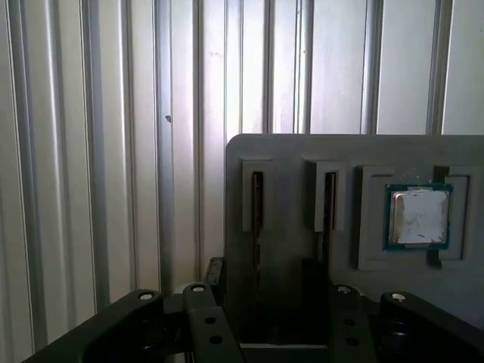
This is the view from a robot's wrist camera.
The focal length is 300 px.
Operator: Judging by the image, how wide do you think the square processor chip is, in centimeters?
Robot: 3.3 cm
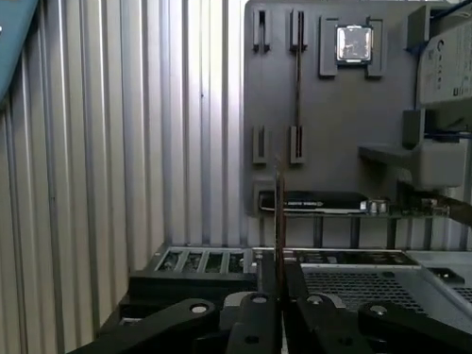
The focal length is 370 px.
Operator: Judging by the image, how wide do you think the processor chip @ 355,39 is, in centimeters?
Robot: 3.3 cm
